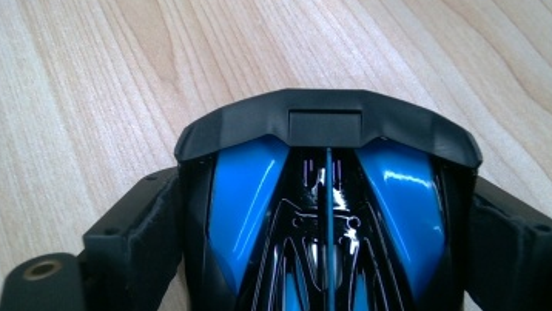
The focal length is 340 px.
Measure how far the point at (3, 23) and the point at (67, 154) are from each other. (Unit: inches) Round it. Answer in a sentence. The Euclidean distance from the point at (3, 23) to the point at (67, 154) measures 2 inches.
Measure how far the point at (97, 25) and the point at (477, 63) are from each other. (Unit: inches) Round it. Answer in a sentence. The Euclidean distance from the point at (97, 25) to the point at (477, 63) measures 5 inches.
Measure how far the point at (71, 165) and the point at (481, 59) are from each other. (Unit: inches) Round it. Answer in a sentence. The Euclidean distance from the point at (71, 165) to the point at (481, 59) measures 6 inches.
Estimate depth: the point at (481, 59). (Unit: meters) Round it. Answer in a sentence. The point at (481, 59) appears at a camera distance of 0.12 meters.
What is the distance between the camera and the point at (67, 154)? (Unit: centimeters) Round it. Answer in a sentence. The point at (67, 154) is at a depth of 11 centimeters.
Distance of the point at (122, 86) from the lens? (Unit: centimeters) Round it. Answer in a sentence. The distance from the camera to the point at (122, 86) is 12 centimeters.
